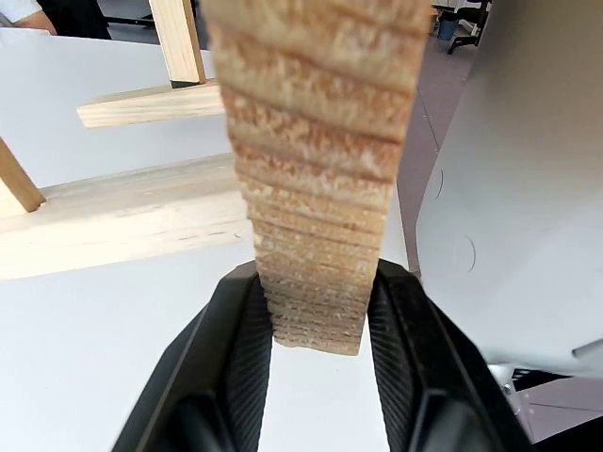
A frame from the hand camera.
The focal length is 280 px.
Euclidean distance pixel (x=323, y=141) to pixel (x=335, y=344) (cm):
6.2
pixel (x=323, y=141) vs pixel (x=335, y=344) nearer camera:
pixel (x=323, y=141)
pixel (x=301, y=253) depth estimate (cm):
6.8
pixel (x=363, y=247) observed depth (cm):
6.6
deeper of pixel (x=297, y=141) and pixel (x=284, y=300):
pixel (x=284, y=300)
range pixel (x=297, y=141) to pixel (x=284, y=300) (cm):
4.2
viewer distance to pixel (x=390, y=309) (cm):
6.6
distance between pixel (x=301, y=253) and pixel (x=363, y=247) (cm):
1.4
